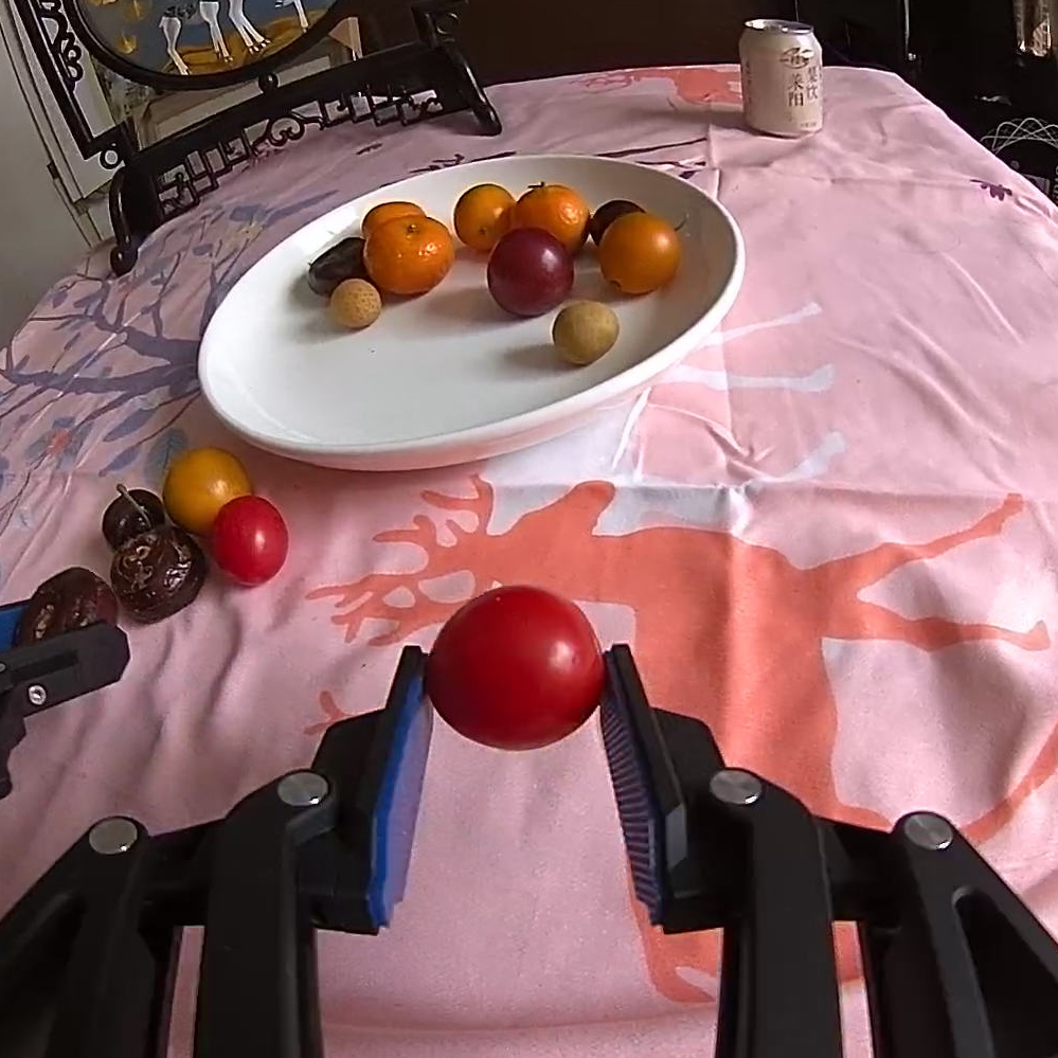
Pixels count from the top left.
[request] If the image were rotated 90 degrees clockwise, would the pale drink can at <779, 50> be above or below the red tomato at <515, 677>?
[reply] below
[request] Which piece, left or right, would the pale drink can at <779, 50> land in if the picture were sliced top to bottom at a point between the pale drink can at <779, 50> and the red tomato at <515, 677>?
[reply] right
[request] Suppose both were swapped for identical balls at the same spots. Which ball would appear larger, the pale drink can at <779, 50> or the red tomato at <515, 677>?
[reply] the red tomato
